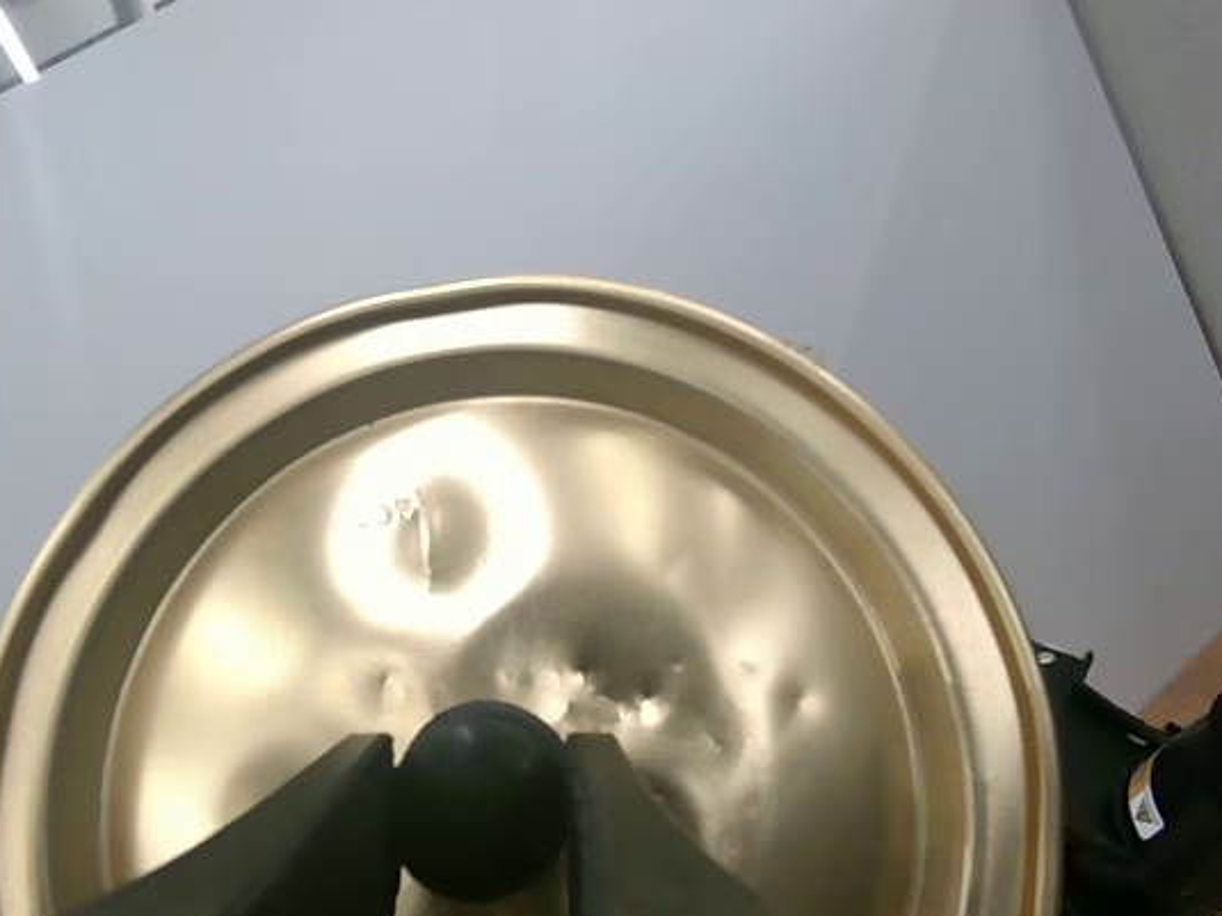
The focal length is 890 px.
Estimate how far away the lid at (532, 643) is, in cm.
13.9
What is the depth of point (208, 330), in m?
0.471
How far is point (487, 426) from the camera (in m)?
0.153
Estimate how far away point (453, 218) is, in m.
0.509
